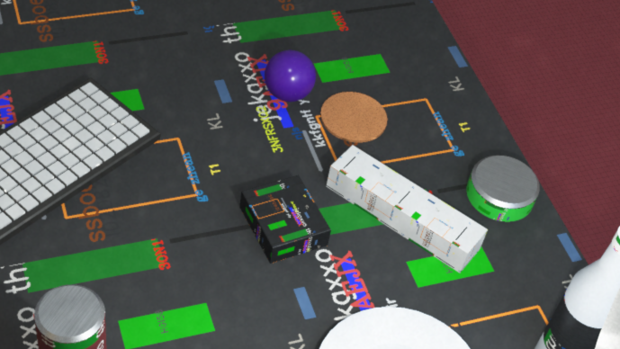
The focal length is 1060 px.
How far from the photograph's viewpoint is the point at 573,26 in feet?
8.900

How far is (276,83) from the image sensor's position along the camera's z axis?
1.352 meters

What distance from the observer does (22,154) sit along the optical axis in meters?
1.259

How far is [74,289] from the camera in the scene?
1.022 m

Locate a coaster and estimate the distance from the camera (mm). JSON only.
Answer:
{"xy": [354, 117], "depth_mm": 1386}

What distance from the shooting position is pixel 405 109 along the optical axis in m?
1.413

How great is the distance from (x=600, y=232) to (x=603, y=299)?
126.5 cm

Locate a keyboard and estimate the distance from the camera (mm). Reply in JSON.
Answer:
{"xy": [22, 174], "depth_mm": 1240}

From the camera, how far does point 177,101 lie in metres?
1.371

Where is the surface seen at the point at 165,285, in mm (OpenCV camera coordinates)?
(-162, 124, 1184)

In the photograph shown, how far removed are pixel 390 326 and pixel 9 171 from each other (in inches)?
18.81

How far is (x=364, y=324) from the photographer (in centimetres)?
116.8

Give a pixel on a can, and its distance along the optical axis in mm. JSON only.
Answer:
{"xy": [72, 342], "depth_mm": 988}

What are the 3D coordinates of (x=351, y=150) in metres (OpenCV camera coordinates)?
(0.050, -0.029, 1.297)

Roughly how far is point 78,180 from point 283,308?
0.289m

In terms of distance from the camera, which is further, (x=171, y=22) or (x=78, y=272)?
(x=171, y=22)

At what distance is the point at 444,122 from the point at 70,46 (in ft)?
1.657

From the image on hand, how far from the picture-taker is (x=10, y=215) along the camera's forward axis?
3.934 ft

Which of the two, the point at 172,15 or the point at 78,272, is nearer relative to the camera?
the point at 78,272
